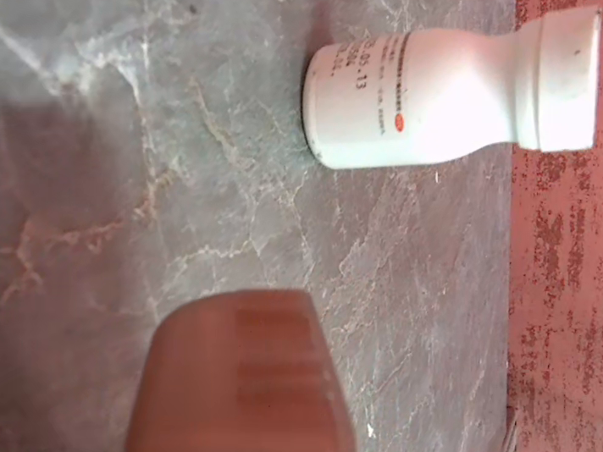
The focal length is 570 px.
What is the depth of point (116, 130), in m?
0.106
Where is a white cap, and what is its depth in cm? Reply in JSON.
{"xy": [562, 100], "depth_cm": 13.3}
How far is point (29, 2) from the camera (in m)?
0.089
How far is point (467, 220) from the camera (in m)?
0.376
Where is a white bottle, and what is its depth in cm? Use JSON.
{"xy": [421, 96], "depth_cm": 14.9}
